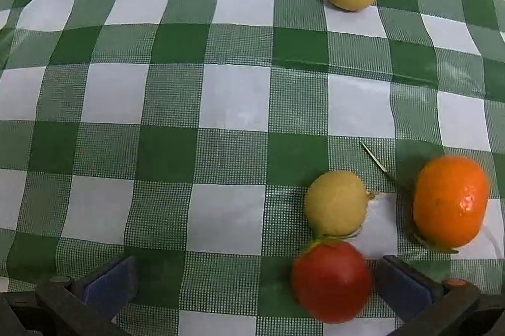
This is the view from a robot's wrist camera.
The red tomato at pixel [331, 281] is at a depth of 12.5 cm.
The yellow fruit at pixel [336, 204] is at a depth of 13.2 cm.
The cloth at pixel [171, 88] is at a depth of 16.5 cm.
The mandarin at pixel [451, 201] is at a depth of 12.5 cm.
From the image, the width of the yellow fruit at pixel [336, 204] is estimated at 2.6 cm.
